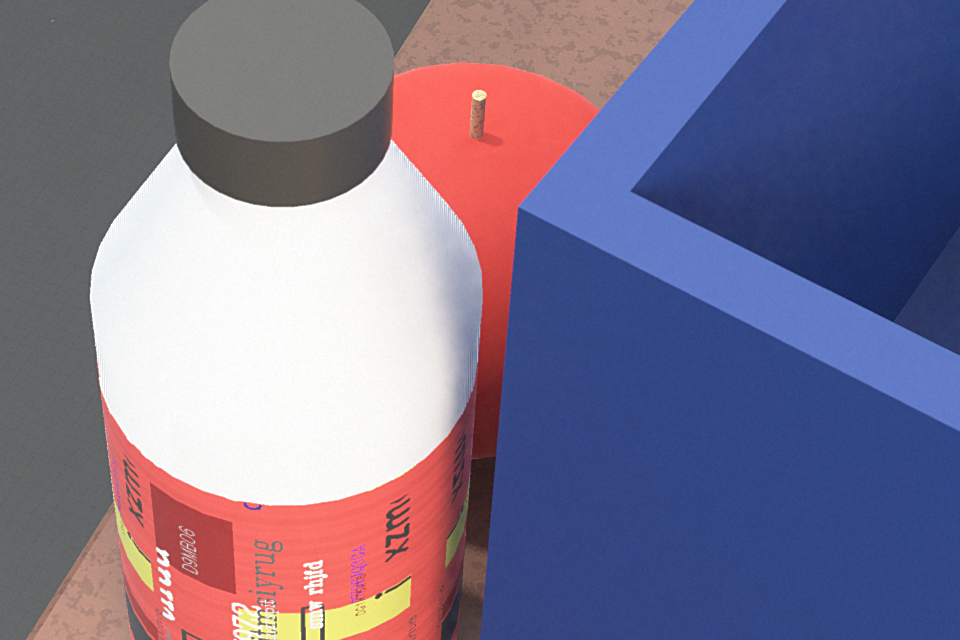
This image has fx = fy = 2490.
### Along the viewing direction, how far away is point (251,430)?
Roughly 35.2 cm

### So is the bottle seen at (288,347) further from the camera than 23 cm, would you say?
Yes

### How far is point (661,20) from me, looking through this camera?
Roughly 56.3 cm

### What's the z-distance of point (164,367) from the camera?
Roughly 35.3 cm

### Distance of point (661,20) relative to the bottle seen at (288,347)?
Roughly 23.8 cm

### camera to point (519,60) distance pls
Roughly 55.3 cm

